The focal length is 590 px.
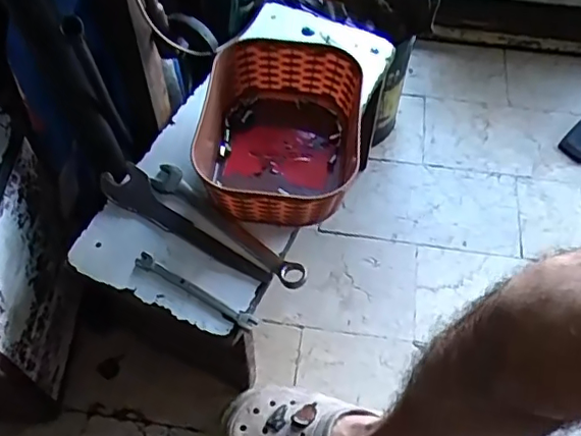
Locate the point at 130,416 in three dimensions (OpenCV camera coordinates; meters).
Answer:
(-0.198, 0.246, 0.729)

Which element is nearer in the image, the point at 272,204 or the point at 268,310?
the point at 272,204

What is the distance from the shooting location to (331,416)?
2.159 ft

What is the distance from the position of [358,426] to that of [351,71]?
1.272 feet

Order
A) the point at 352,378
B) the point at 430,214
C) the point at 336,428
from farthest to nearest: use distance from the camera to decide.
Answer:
the point at 430,214, the point at 352,378, the point at 336,428

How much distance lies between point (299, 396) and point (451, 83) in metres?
0.632

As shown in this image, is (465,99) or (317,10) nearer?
(317,10)

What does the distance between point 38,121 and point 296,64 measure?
0.943 ft

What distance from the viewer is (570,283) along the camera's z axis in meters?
0.296

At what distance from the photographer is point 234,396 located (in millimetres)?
725

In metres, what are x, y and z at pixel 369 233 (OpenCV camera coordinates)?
(0.117, 0.023, 0.874)

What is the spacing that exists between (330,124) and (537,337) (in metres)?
0.419

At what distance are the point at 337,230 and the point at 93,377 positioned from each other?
39.3cm

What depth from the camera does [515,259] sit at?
867 millimetres

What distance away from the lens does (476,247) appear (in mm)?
877

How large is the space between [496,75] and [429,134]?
0.183 metres

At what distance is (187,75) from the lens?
1.006m

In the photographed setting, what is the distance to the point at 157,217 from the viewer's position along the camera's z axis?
0.606 meters

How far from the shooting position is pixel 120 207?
0.609 meters

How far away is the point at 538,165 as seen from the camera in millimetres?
965

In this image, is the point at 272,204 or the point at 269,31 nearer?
the point at 272,204

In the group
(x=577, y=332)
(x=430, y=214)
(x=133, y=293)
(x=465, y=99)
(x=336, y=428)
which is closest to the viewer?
(x=577, y=332)

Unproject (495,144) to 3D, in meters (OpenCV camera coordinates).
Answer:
(0.338, -0.121, 0.967)
